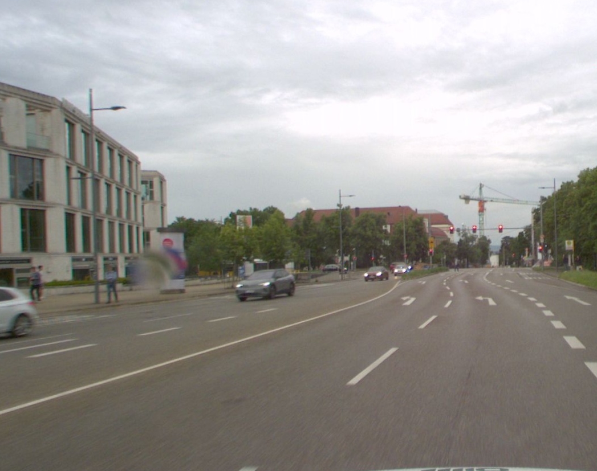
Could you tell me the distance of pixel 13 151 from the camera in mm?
48971

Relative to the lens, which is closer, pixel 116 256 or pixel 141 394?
pixel 141 394

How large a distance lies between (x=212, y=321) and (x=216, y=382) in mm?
10339

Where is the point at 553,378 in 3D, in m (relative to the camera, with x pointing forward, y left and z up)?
(6.63, -3.35, -1.87)

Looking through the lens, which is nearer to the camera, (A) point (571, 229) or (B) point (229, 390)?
(B) point (229, 390)

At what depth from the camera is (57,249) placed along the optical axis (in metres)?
51.5

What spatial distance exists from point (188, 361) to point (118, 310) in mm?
20782

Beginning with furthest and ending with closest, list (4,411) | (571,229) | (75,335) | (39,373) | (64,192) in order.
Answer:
1. (571,229)
2. (64,192)
3. (75,335)
4. (39,373)
5. (4,411)

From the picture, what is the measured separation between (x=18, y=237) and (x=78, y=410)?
45787 mm

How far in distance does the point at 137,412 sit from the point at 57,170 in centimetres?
4896

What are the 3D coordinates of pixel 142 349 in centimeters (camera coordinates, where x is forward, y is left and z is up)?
(1177, 274, -218)

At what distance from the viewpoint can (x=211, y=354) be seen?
10.2m

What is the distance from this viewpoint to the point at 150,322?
20.3 metres

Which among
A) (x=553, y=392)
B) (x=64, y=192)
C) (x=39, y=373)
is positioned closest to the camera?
(x=553, y=392)

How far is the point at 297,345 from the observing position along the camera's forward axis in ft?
34.9

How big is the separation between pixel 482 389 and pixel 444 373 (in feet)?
3.01

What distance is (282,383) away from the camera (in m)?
7.43

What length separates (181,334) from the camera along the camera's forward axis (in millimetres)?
15401

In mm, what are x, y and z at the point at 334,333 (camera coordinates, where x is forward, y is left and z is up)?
(12290, -882, -2123)

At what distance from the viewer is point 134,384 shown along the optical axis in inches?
312

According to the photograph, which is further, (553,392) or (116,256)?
(116,256)

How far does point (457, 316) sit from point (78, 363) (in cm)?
930

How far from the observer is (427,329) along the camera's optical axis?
12.3 meters
